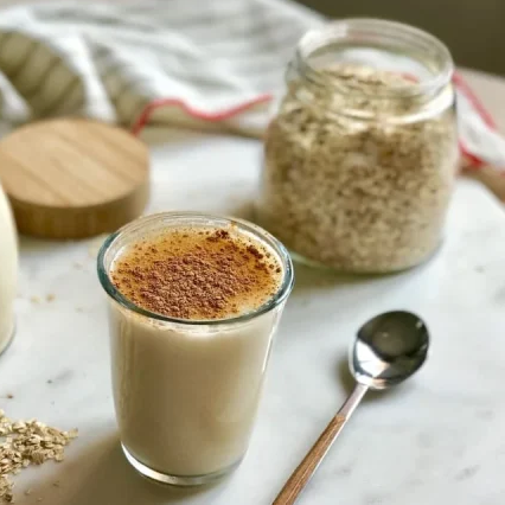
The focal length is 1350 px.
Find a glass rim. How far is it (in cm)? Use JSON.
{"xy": [216, 218], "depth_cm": 62.0}
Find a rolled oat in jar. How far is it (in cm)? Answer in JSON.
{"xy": [363, 147], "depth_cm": 70.5}
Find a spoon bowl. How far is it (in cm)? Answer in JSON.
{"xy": [389, 350], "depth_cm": 68.0}
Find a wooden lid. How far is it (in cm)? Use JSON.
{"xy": [72, 177], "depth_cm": 78.5}
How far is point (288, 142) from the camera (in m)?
0.728
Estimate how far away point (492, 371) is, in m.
0.678
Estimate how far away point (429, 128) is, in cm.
71.2
